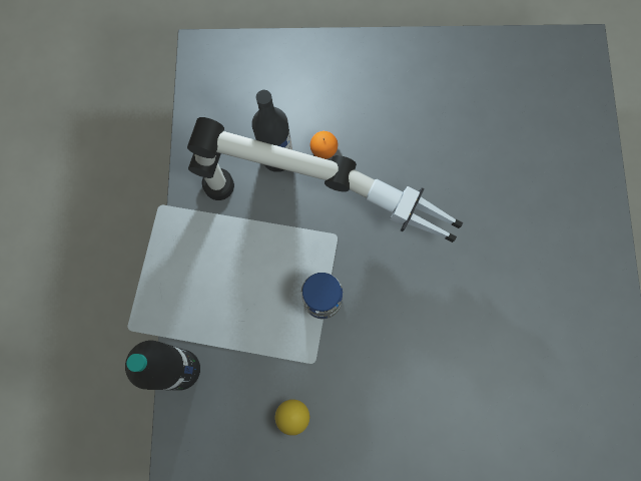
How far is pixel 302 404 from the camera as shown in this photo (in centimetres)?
125.3

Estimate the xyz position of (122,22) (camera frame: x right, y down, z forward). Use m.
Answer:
(-0.824, -0.907, 2.514)

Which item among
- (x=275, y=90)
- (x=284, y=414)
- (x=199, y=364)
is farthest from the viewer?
(x=275, y=90)

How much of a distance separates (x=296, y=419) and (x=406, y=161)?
0.638m

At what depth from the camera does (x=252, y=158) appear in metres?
1.167

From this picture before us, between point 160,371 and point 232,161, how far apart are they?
564 mm

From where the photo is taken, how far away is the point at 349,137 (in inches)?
57.06

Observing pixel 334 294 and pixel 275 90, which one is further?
pixel 275 90

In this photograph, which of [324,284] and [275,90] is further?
[275,90]

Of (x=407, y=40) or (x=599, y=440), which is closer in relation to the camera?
(x=599, y=440)

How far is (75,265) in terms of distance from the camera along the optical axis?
2.262 metres

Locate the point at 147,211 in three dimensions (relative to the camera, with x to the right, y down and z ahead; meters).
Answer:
(-0.661, -0.109, 2.308)

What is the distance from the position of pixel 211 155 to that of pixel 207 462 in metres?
0.644

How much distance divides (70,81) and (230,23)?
0.693 metres

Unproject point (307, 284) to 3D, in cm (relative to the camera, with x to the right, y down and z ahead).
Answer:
(-2.6, 9.0, 124.3)

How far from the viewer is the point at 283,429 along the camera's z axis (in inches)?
48.45

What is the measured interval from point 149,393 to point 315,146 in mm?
1222

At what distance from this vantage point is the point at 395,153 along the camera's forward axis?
1437mm

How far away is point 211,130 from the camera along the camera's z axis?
1.113 m

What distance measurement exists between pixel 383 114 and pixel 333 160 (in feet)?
0.913

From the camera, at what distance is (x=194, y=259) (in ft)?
4.529

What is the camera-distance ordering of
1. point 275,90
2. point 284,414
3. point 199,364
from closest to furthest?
point 284,414, point 199,364, point 275,90

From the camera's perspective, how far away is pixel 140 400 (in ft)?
7.007
